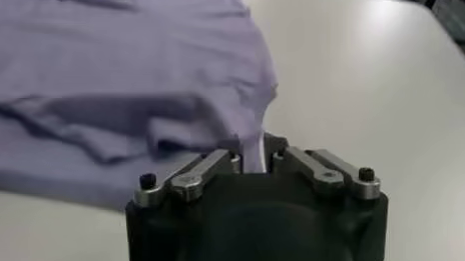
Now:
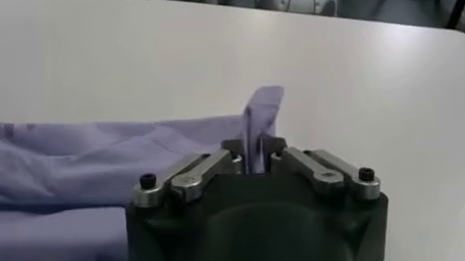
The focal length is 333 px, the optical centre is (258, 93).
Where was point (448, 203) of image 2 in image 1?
[392, 111]
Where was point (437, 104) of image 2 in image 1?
[394, 52]
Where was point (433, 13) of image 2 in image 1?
hidden
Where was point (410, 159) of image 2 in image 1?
[369, 84]
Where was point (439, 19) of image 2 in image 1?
hidden
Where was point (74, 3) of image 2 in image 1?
out of view
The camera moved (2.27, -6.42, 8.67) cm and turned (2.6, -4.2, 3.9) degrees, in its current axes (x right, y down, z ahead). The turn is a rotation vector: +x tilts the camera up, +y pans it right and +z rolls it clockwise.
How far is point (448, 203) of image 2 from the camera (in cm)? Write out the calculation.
In image 1: (392, 111)
Lens distortion: small
Corrected for the turn = (392, 111) rotated by (-2.6, 4.2, -3.9) degrees = (423, 117)
Disparity in y = 117 - 203 = -86 px
Pixels from centre = 117 - 93 = 24 px
Depth = (focal length * move down - pixels from centre * move ahead) / disparity = (333 * (-6.42) - 24 * 8.67) / (-86) = (-2137.86 - 208.08) / (-86) = -2345.94 / (-86) = 27.3 cm
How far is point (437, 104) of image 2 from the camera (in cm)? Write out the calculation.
In image 1: (394, 52)
Lens distortion: small
Corrected for the turn = (394, 52) rotated by (-2.6, 4.2, -3.9) degrees = (420, 56)
Disparity in y = 56 - 104 = -48 px
Pixels from centre = 56 - 93 = -37 px
Depth = (focal length * move down - pixels from centre * move ahead) / disparity = (333 * (-6.42) - (-37) * 8.67) / (-48) = (-2137.86 - (-320.79)) / (-48) = -1817.07 / (-48) = 37.9 cm
